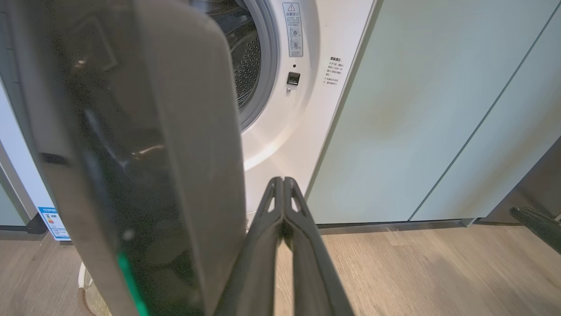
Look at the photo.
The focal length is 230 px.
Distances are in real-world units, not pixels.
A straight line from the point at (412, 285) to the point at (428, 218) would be 24.6 centimeters long.
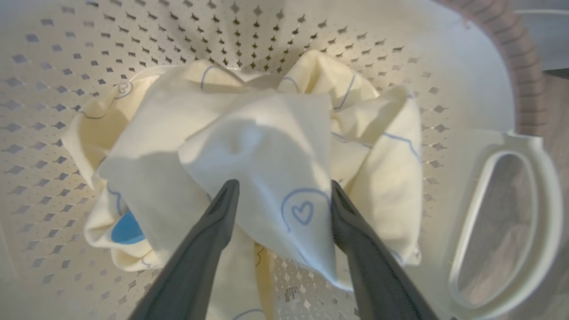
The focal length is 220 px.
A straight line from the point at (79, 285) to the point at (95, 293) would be 1.3 centimeters long.
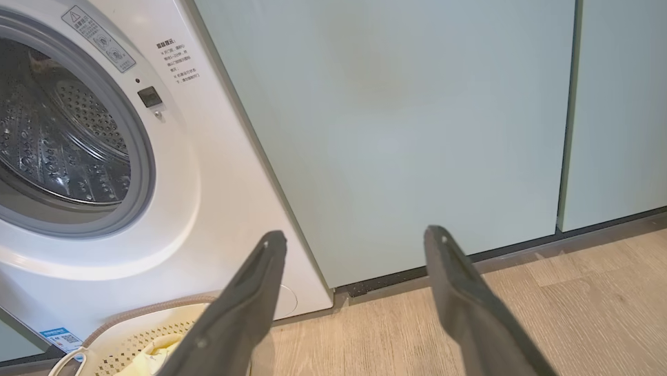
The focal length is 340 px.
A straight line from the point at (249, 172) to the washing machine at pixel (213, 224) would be 11.2 centimeters long.
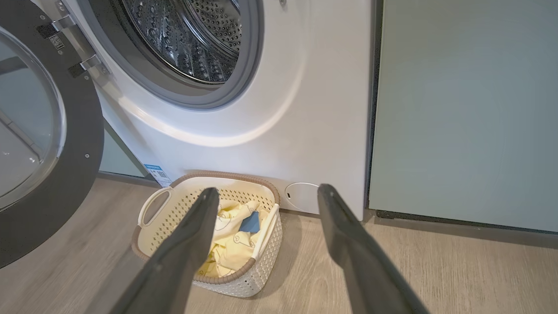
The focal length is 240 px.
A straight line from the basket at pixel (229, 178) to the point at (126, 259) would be 37.9 centimeters long.
